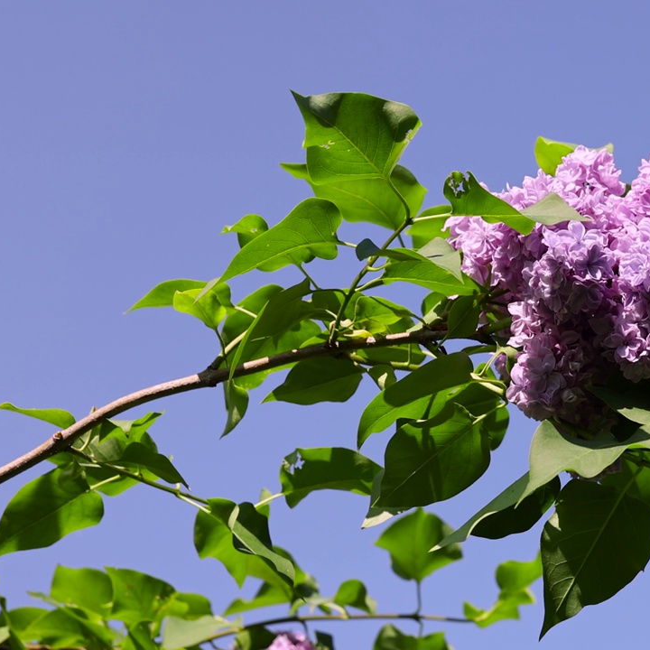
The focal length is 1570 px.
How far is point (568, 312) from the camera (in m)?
0.637
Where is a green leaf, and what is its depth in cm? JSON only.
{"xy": [592, 547], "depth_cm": 66.3}
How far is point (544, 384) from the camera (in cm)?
64.3
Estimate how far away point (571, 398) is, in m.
0.643
